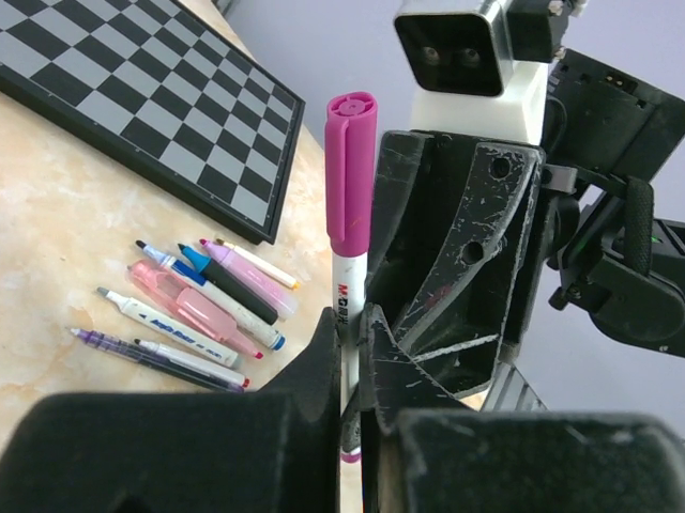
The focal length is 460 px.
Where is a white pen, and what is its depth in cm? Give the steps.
Position in the image: (141, 312)
Opposite edges: (97, 290), (239, 363)
Size in pixels = √((239 - 97)² + (363 - 290)²) = 160 px
True size ≈ 11.0 cm
Depth = focal length · true size / size in pixels = 460 · 11.0 / 160 = 31.6 cm
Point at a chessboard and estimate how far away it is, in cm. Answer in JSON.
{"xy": [119, 66], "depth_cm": 42.9}
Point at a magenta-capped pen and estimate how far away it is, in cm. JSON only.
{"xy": [352, 107], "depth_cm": 10.9}
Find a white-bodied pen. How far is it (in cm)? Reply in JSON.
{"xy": [261, 264], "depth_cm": 42.7}
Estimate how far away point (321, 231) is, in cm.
54.5
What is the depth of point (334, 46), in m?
0.687
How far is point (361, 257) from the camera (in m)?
0.128
